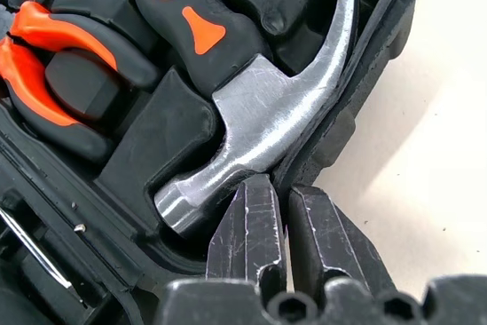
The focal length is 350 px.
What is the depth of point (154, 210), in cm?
12.6
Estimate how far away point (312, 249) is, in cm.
7.0
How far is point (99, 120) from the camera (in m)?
0.153
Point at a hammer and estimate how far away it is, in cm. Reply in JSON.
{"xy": [267, 107], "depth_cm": 11.4}
